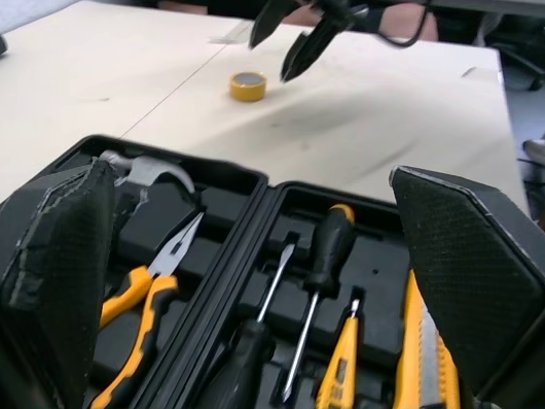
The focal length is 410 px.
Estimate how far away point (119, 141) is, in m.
0.38
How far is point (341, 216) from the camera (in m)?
0.30
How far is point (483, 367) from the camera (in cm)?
6.6
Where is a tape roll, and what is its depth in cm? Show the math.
Location: (246, 86)
Edge pixels: (229, 87), (265, 87)
Apparent size = 265 − 229 = 36 px
Physical size ≈ 4.5 cm
Depth = focal length × physical size / apparent size = 410 × 4.5 / 36 = 51.2 cm
